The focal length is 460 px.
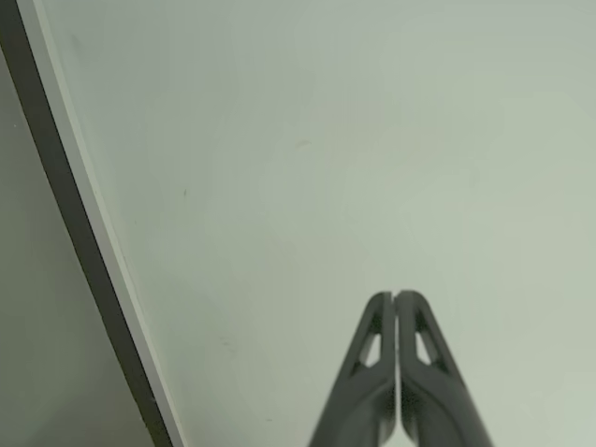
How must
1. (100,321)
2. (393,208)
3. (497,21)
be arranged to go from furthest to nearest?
1. (100,321)
2. (393,208)
3. (497,21)

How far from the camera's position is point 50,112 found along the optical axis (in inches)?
26.97

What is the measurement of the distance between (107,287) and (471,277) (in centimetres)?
59.4

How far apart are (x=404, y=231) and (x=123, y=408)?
63.1cm

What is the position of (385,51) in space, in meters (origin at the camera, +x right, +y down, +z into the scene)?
(0.108, -0.211, 0.568)

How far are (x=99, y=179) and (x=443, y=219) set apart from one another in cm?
50.4

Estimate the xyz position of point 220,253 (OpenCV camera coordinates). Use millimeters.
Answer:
(-117, 49, 740)

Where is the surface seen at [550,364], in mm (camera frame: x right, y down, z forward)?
(440, 245, 712)

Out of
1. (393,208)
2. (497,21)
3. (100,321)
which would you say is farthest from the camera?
(100,321)

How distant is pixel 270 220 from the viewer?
2.290 ft

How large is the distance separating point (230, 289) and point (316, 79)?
36.1 cm

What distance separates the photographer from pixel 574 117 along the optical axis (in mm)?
548

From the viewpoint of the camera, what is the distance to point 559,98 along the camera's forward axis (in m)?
0.54

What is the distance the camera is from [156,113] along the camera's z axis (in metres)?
0.66

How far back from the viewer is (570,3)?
50.0cm

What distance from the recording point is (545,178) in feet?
1.93

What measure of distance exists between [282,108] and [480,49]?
0.856 feet

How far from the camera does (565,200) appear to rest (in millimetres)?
594

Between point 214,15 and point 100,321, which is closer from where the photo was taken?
point 214,15

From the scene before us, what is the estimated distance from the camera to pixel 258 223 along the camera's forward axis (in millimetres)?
703

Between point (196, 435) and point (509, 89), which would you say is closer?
point (509, 89)

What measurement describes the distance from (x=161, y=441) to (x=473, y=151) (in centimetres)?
83.7
